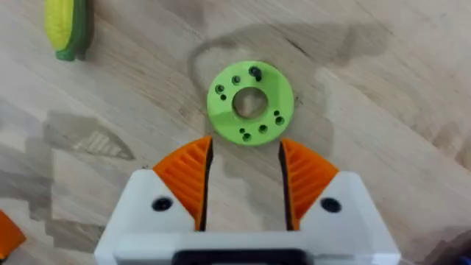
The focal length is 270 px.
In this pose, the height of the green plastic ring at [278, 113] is 2.1cm.
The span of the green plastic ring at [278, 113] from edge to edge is 8.8cm.
